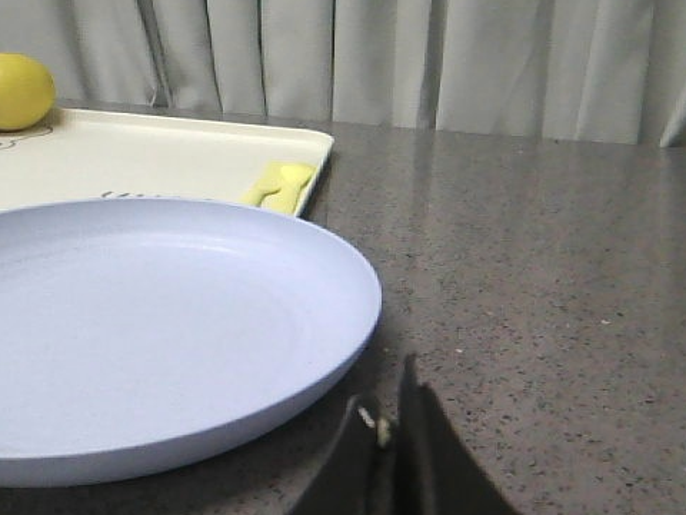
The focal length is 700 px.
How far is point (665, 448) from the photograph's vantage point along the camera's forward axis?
0.868ft

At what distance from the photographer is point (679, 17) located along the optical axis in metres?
0.67

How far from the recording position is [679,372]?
315 mm

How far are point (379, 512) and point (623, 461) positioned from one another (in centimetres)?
20.8

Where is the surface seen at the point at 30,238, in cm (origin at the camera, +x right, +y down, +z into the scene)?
(-16.1, -1.0, 37.6)

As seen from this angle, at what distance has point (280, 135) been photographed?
64.6cm

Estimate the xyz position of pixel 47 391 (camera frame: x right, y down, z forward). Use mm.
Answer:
(-114, 52, 281)

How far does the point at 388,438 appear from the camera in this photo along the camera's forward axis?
0.315 ft

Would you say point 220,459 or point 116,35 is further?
point 116,35

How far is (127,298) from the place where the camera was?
353 millimetres

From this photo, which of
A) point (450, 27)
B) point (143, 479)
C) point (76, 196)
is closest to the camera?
point (143, 479)

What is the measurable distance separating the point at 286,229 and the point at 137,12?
0.45 metres

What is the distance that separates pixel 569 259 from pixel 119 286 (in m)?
0.26

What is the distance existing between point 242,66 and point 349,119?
124 millimetres

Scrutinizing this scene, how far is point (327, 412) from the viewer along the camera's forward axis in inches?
10.93

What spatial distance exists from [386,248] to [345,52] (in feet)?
1.16

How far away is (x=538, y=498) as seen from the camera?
0.24 metres

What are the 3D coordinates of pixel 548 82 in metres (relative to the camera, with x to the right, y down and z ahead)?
(0.212, -0.181, 0.717)

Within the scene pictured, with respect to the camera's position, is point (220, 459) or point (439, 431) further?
point (220, 459)

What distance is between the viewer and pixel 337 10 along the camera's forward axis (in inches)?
27.86

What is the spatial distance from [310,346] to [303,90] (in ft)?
1.62

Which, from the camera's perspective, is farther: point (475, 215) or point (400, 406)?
point (475, 215)

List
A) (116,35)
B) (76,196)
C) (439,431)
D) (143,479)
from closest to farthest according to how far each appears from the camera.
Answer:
1. (439,431)
2. (143,479)
3. (76,196)
4. (116,35)
